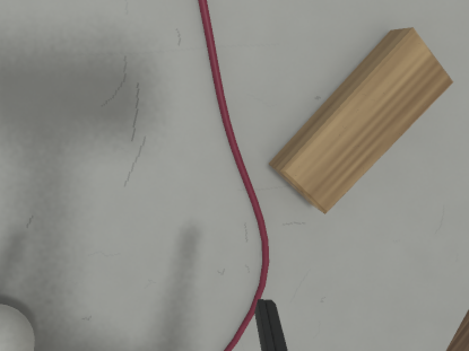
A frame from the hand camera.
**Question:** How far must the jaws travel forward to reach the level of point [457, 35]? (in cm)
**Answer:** 12

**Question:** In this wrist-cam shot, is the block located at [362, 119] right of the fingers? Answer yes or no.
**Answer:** Yes

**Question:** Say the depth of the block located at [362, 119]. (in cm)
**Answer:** 17

